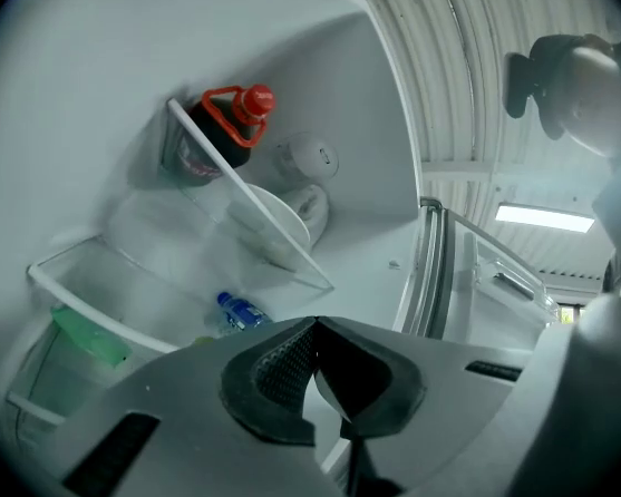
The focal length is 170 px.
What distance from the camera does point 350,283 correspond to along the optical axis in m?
0.363

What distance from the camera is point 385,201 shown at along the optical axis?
1.198ft

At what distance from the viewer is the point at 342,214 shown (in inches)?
18.30

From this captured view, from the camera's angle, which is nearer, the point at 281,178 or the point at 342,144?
the point at 342,144

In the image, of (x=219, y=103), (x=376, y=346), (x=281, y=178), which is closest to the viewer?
(x=376, y=346)

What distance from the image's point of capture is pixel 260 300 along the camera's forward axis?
1.523 feet

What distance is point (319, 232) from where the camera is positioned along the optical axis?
0.438m

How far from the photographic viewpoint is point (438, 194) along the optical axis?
63.67 inches

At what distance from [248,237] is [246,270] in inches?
4.08

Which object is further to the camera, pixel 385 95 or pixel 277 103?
pixel 277 103

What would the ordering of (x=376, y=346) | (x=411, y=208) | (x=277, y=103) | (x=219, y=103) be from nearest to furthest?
(x=376, y=346), (x=219, y=103), (x=277, y=103), (x=411, y=208)

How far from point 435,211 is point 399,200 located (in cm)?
11.3

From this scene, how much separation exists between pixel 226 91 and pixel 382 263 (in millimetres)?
383

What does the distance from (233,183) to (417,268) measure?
1.171 ft

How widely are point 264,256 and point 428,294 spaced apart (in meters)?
0.433

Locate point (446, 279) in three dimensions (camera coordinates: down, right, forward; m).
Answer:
(0.062, 0.254, 0.262)

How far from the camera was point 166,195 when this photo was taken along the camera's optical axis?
1.027 feet

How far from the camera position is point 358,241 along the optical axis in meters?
0.411

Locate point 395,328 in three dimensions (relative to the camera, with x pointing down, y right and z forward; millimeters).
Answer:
(147, 151, 271)

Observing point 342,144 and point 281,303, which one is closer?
point 342,144

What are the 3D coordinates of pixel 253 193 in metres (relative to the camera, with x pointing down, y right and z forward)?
(-0.070, -0.074, 0.205)

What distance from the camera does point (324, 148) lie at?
0.313 metres

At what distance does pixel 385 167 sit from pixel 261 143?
0.993 ft
